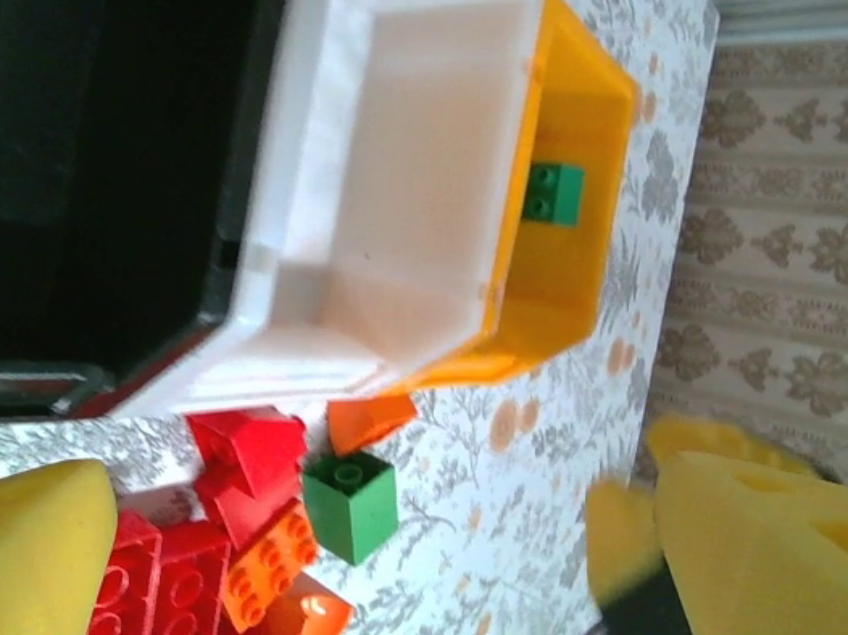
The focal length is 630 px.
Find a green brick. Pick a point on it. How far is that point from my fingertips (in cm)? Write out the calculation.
Where the fingertips would meet: pixel (385, 483), depth ≈ 9.4 cm
Green brick: pixel (347, 490), depth ≈ 28.9 cm
Ahead = object depth − fingertip depth = 28.9 − 9.4 = 19.5 cm
Right of the fingertips ≈ -1.4 cm
Down from the fingertips ≈ 7.5 cm
Distance = √(ahead² + right² + down²) = √(19.5² + (-1.4)² + 7.5²) = 20.9 cm
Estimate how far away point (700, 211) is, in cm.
75.2
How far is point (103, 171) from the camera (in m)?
0.183
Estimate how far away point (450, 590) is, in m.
0.426
